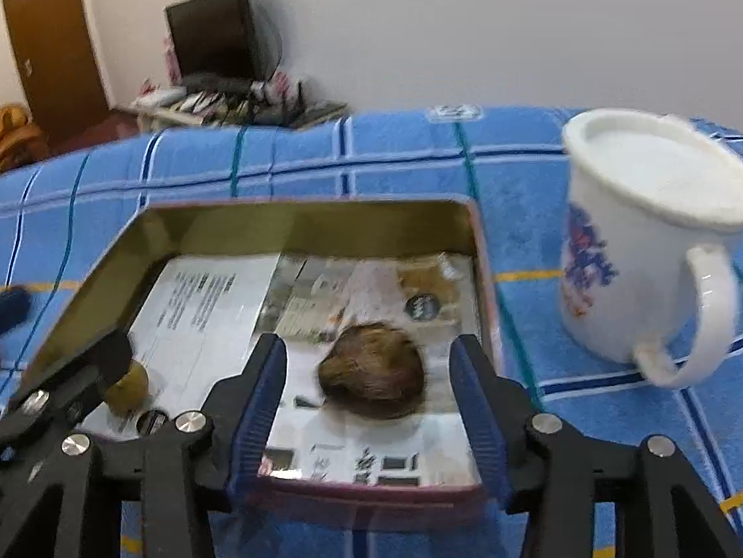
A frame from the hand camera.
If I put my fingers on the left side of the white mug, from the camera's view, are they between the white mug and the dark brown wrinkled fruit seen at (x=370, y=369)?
yes
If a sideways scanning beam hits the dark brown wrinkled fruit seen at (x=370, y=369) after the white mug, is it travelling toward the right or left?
left
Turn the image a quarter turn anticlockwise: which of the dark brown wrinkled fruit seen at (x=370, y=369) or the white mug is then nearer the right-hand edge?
the dark brown wrinkled fruit
